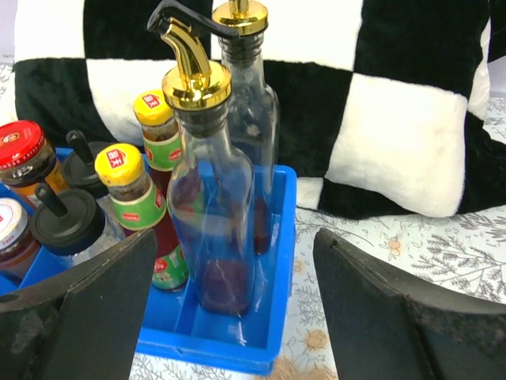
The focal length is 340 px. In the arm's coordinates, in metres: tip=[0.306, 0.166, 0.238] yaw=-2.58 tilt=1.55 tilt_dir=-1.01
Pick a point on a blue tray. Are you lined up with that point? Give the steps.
Blue tray: pixel (223, 351)
Where the gripper would land if lowered vertically: (256, 362)
Gap right in the picture ~ -0.022 m
Gap up in the picture ~ -0.010 m, after correcting for the viewing angle (in raw pixels, the point is above the landing spot)
Picture right, in the arm's axes = (cos(yaw), sin(yaw)) = (cos(-2.58), sin(-2.58)) = (-0.846, -0.533)
Picture up, in the arm's axes = (-sin(yaw), cos(yaw)) = (0.533, -0.846)
Move = gap right * picture right + gap up * picture up = -0.022 * (-0.846, -0.533) + (-0.010) * (0.533, -0.846) = (0.013, 0.020) m
Goal = tip + move = (0.306, 0.166) + (0.013, 0.020) = (0.319, 0.186) m
Length of the move = sqrt(0.013**2 + 0.020**2) = 0.024 m
Lined up (within 0.02 m)? 0.024 >= 0.02, so no
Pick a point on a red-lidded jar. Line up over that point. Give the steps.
Red-lidded jar: pixel (13, 150)
Where the gripper would land if lowered vertically: (256, 362)
Gap right in the picture ~ -0.226 m
Gap up in the picture ~ 0.163 m
Picture right, in the arm's axes = (cos(yaw), sin(yaw)) = (cos(-2.58), sin(-2.58)) = (-0.846, -0.533)
Picture up, in the arm's axes = (-sin(yaw), cos(yaw)) = (0.533, -0.846)
Move = gap right * picture right + gap up * picture up = -0.226 * (-0.846, -0.533) + 0.163 * (0.533, -0.846) = (0.278, -0.017) m
Goal = tip + move = (0.306, 0.166) + (0.278, -0.017) = (0.584, 0.149) m
Length of the move = sqrt(0.278**2 + (-0.017)**2) = 0.279 m
Lined up to begin with (within 0.02 m)? 0.279 >= 0.02, so no
